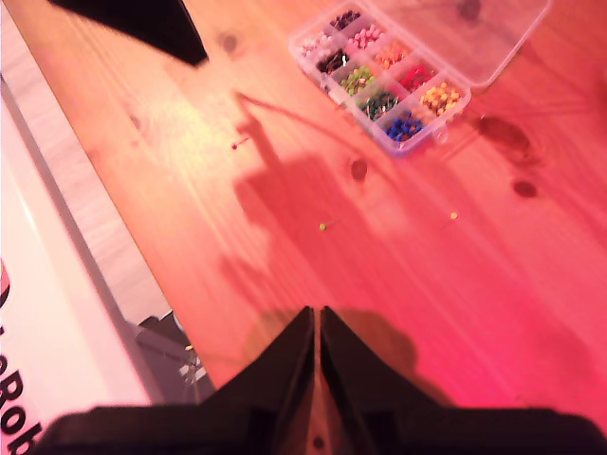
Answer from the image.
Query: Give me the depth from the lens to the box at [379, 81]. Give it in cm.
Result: Around 28.7 cm.
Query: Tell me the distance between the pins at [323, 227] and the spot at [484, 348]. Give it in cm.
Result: Around 11.5 cm.
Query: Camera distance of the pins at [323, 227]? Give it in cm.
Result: Around 27.3 cm.
